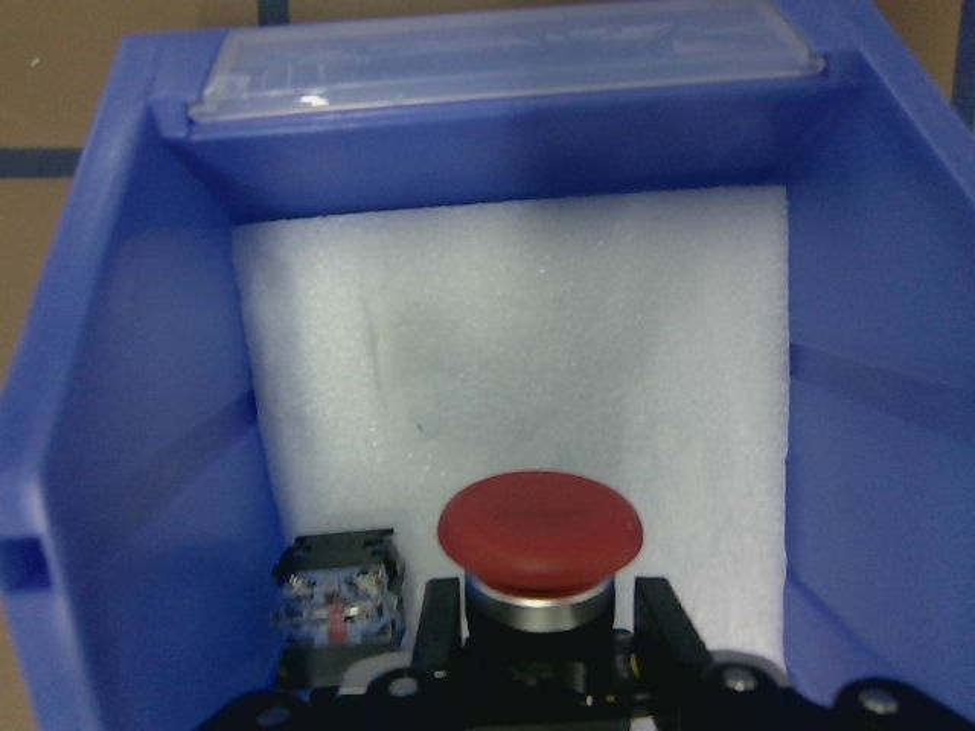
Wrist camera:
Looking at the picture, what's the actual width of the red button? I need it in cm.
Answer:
~4 cm
